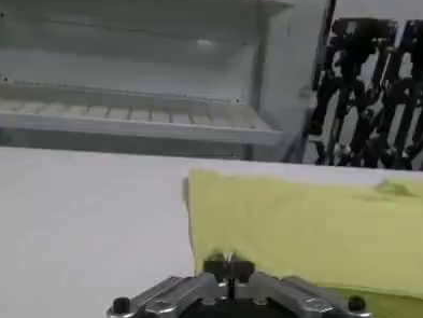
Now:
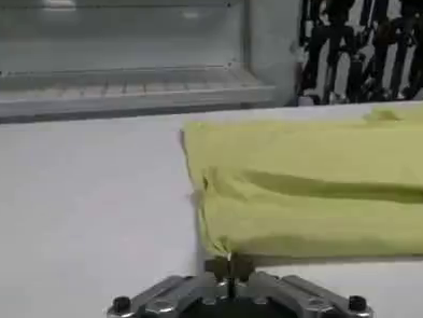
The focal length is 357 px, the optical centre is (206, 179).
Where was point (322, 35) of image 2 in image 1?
[333, 85]
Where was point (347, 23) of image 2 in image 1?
[358, 77]
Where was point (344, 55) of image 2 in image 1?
[353, 109]
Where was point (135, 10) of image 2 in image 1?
[150, 36]
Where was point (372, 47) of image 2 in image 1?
[381, 104]
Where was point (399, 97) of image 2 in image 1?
[403, 156]
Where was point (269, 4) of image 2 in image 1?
[284, 50]
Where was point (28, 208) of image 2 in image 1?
[2, 258]
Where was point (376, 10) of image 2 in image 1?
[388, 69]
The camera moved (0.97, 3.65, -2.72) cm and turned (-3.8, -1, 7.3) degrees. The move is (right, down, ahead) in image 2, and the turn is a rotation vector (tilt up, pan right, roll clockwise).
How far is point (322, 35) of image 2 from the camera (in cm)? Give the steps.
Match in image 1: (333, 85)
Lens distortion: small
With the camera's turn undone = (333, 85) rotated by (3.8, 1, -7.3) degrees = (328, 42)
Parallax in y = 42 - 35 = 7 px, too small to triangulate
Depth ~ 115.2 cm
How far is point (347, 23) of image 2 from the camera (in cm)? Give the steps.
Match in image 1: (358, 77)
Lens distortion: small
With the camera's turn undone = (358, 77) rotated by (3.8, 1, -7.3) degrees = (353, 30)
Parallax in y = 30 - 23 = 7 px, too small to triangulate
Depth ~ 105.5 cm
